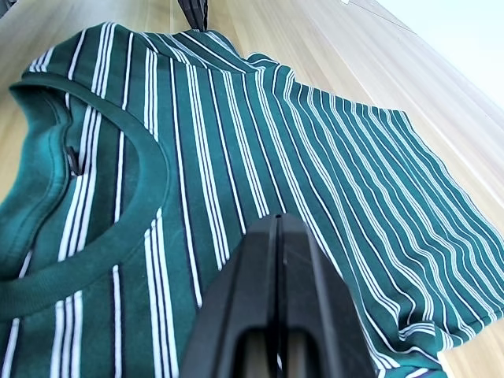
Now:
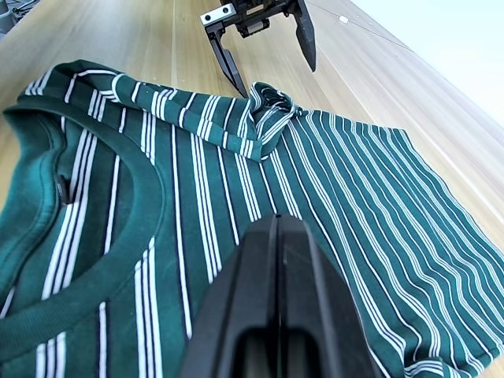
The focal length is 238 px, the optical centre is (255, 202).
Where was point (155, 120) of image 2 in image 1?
[157, 97]
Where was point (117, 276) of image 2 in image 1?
[128, 242]
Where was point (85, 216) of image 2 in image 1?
[95, 186]
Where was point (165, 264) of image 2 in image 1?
[173, 233]
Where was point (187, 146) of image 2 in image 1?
[189, 124]
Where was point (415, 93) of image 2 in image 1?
[416, 75]
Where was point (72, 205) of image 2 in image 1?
[81, 176]
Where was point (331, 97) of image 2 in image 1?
[331, 77]
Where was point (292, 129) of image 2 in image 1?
[292, 109]
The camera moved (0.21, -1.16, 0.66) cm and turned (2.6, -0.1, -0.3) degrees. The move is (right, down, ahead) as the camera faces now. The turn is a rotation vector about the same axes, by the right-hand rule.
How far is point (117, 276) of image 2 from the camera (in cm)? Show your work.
Same point in image 1: (128, 242)
Lens distortion: small
With the camera's turn undone = (128, 242) rotated by (-2.6, 0.1, 0.3) degrees = (127, 252)
Disparity in y = 252 − 276 = -24 px
Pixels from centre = 252 − 202 = 50 px
Depth = (focal length × move down − pixels from centre × move ahead) / disparity = (238 × (-1.16) − 50 × 0.66) / (-24) = (-276.08 − 33) / (-24) = -309.08 / (-24) = 12.9 cm
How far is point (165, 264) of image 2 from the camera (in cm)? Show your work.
Same point in image 1: (173, 233)
Lens distortion: small
With the camera's turn undone = (173, 233) rotated by (-2.6, 0.1, 0.3) degrees = (173, 244)
Disparity in y = 244 − 264 = -20 px
Pixels from centre = 244 − 202 = 42 px
Depth = (focal length × move down − pixels from centre × move ahead) / disparity = (238 × (-1.16) − 42 × 0.66) / (-20) = (-276.08 − 27.72) / (-20) = -303.8 / (-20) = 15.2 cm
